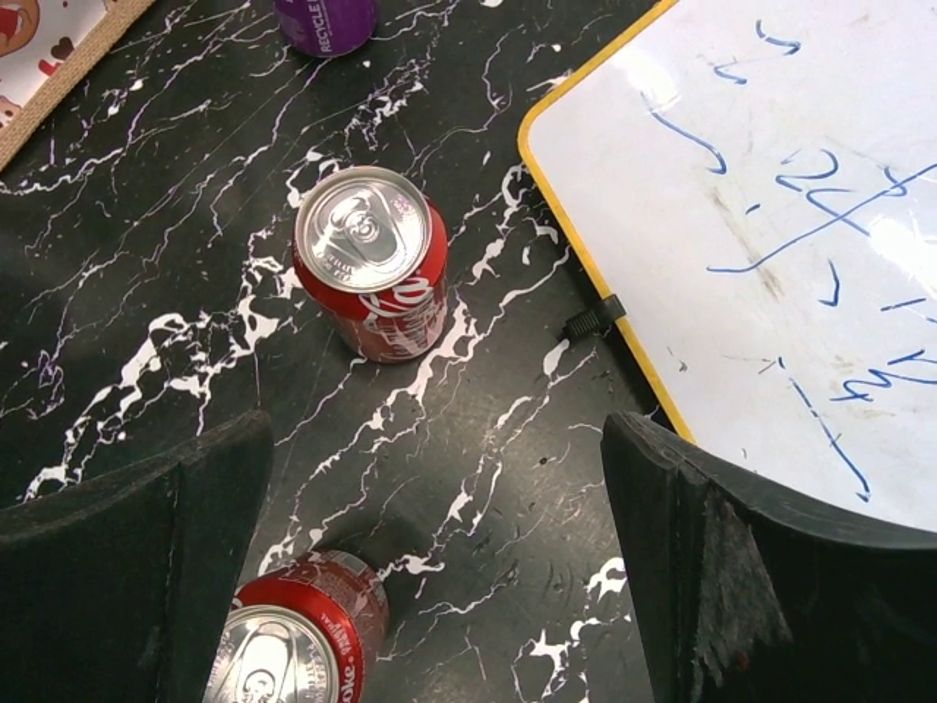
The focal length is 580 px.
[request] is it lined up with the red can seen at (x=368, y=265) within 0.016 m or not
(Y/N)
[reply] N
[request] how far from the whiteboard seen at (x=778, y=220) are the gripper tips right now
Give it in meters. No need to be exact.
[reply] ~0.22 m
